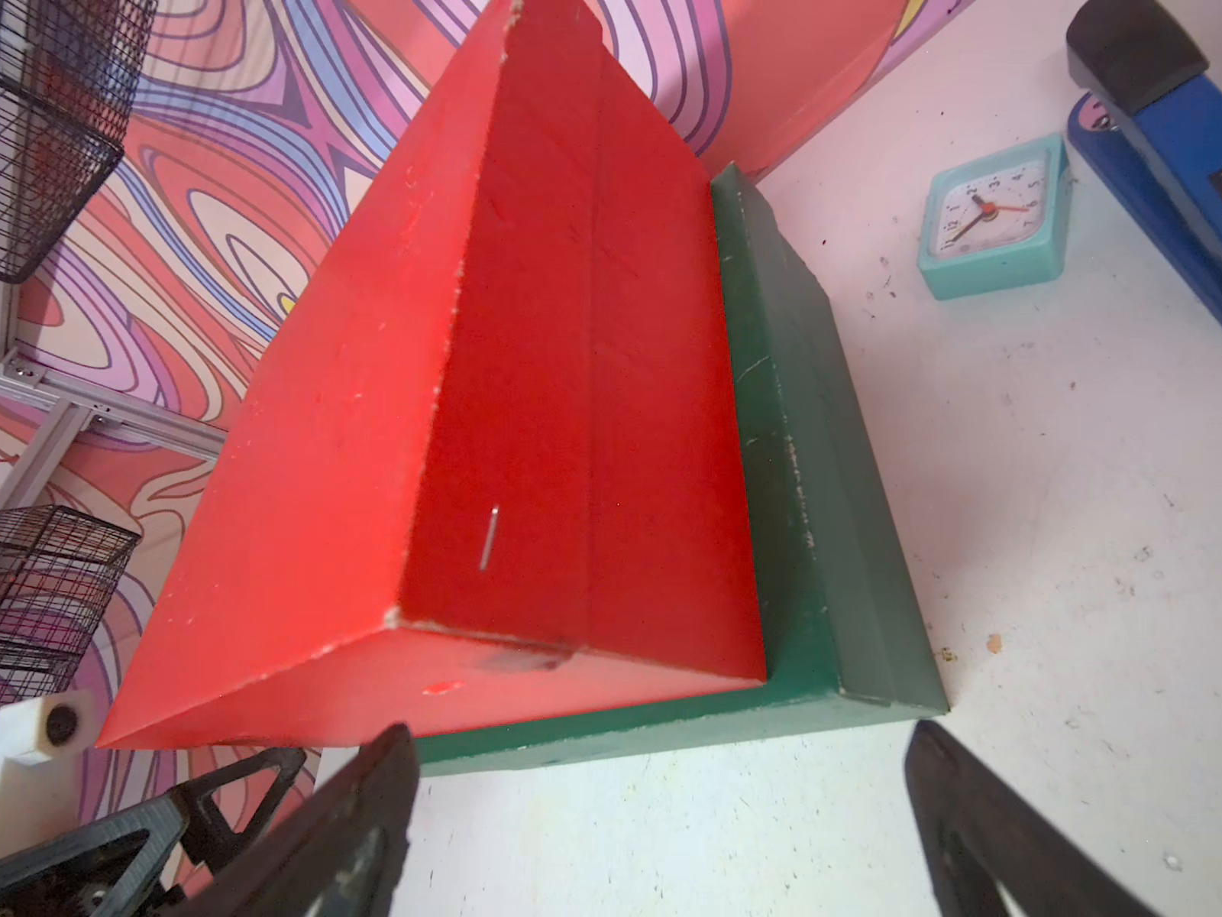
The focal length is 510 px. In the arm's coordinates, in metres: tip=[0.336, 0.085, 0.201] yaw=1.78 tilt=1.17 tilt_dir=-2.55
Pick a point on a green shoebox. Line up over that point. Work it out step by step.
Green shoebox: pixel (850, 660)
Spot straight below the gripper: (959, 784)
Offset right in the image ≈ 0.006 m, ignoring height (the point only appears left of the landing spot because of the viewpoint)
Offset up in the image ≈ 0.027 m
Image right, in the arm's axes = (cos(yaw), sin(yaw)) = (cos(1.78), sin(1.78)) = (-0.208, 0.978)
Image up, in the arm's axes = (-sin(yaw), cos(yaw)) = (-0.978, -0.208)
Move = offset right * image right + offset up * image up = 0.006 * (-0.208, 0.978) + 0.027 * (-0.978, -0.208) = (-0.028, 0.000) m
Target = tip + move = (0.336, 0.085) + (-0.028, 0.000) = (0.308, 0.085) m
Length of the move = sqrt((-0.028)^2 + 0.000^2) = 0.028 m
Already lined up (within 0.02 m)? 0.028 >= 0.02, so no
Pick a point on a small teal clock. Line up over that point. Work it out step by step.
Small teal clock: pixel (997, 208)
Spot straight below the gripper: (959, 784)
Offset right in the image ≈ 0.094 m
Offset up in the image ≈ 0.239 m
Image right, in the arm's axes = (cos(yaw), sin(yaw)) = (cos(1.78), sin(1.78)) = (-0.208, 0.978)
Image up, in the arm's axes = (-sin(yaw), cos(yaw)) = (-0.978, -0.208)
Move = offset right * image right + offset up * image up = 0.094 * (-0.208, 0.978) + 0.239 * (-0.978, -0.208) = (-0.253, 0.042) m
Target = tip + move = (0.336, 0.085) + (-0.253, 0.042) = (0.083, 0.127) m
Length of the move = sqrt((-0.253)^2 + 0.042^2) = 0.256 m
Already lined up (within 0.02 m)? 0.256 >= 0.02, so no
